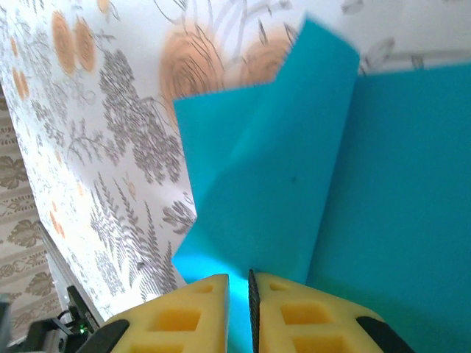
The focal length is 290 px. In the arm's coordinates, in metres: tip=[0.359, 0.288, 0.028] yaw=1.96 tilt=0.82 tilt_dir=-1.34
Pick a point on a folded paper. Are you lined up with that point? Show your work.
Folded paper: at (294, 184)
Where the gripper would land if lowered vertically: (271, 265)
Error right in the image ≈ 0.011 m
Error up in the image ≈ 0.035 m
Image right, in the arm's axes = (cos(yaw), sin(yaw)) = (cos(1.96), sin(1.96)) = (-0.379, 0.925)
Image up, in the arm's axes = (-sin(yaw), cos(yaw)) = (-0.925, -0.379)
Move = error right × image right + error up × image up = 0.011 × (-0.379, 0.925) + 0.035 × (-0.925, -0.379) = (-0.037, -0.003) m
Target = tip + move = (0.359, 0.288) + (-0.037, -0.003) = (0.322, 0.285) m
Distance to move = √((-0.037)² + (-0.003)²) = 0.037 m
Lined up (within 0.02 m)? 0.037 ≥ 0.02, so no
